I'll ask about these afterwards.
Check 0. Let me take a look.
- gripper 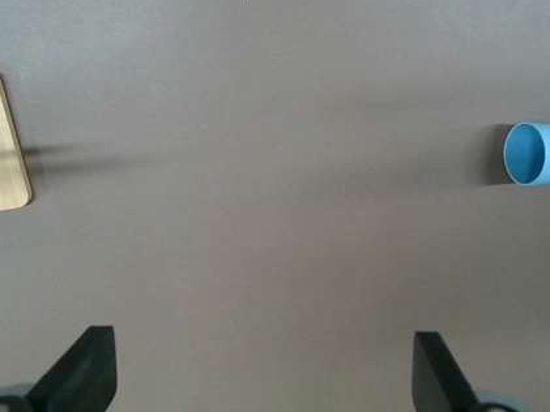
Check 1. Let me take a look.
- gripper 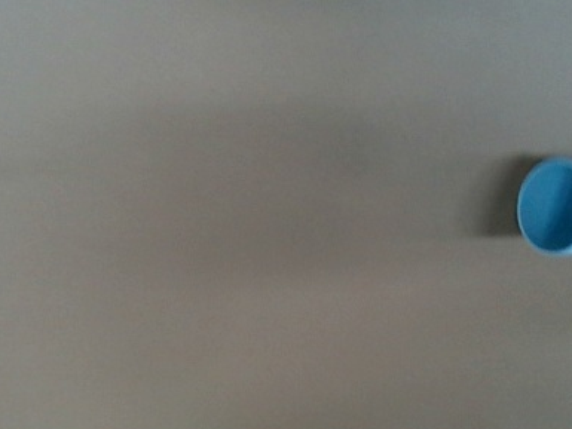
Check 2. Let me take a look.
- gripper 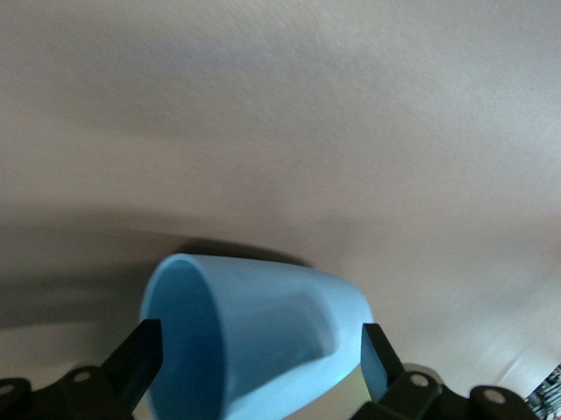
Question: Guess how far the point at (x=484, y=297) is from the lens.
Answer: The point at (x=484, y=297) sits about 39.7cm away.

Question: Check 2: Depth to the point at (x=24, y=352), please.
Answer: Approximately 15.3cm.

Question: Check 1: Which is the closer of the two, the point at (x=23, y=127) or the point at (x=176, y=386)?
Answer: The point at (x=23, y=127), it seems.

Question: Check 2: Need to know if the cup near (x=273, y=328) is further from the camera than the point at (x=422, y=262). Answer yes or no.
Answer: No

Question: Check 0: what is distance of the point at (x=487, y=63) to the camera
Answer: 60.5cm or so.

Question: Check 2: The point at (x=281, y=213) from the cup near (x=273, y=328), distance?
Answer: Straight line: 6.8cm.

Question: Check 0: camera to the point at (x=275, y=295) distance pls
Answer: Maybe 67.2cm.

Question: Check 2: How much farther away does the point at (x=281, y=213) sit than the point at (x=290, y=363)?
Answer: My estimate is 4.9cm.

